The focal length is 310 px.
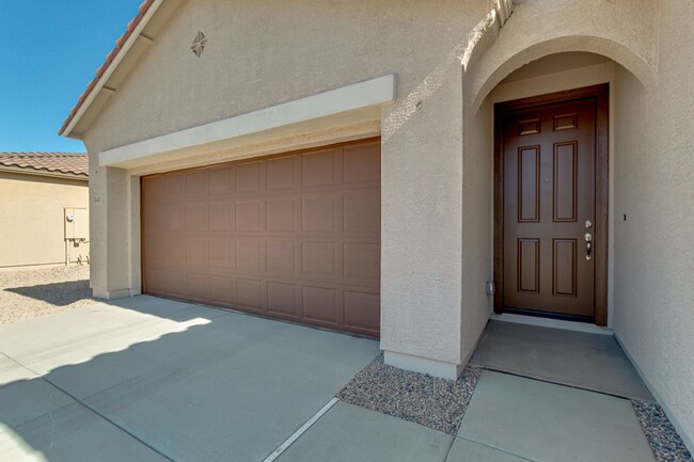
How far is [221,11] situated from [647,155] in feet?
18.6

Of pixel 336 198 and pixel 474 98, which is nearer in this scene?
pixel 474 98

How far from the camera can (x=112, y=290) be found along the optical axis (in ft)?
21.2

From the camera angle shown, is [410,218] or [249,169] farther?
[249,169]

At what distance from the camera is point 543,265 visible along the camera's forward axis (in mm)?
4348

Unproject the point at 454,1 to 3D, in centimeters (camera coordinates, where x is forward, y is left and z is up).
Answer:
(288, -100, 213)

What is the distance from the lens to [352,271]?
4.13 m

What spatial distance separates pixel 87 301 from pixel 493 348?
7.46m

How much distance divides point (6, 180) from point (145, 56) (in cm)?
846

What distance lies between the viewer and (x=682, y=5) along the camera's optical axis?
6.79ft

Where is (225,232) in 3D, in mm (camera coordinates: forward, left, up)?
(5570, 2178, -19)

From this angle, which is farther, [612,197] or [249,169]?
[249,169]

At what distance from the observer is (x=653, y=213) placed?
2.55m

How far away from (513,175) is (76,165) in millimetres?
15492

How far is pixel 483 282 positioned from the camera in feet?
12.9

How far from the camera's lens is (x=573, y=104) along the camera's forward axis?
13.5 feet

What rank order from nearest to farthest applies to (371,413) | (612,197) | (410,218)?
(371,413) → (410,218) → (612,197)

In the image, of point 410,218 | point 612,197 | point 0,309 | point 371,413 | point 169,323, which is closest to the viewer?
point 371,413

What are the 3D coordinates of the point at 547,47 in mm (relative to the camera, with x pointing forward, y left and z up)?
(2812, -1817, 1667)

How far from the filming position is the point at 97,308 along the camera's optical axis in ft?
18.7

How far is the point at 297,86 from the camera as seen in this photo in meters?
3.84

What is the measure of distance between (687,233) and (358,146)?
3113 mm

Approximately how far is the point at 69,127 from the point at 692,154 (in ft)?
30.8
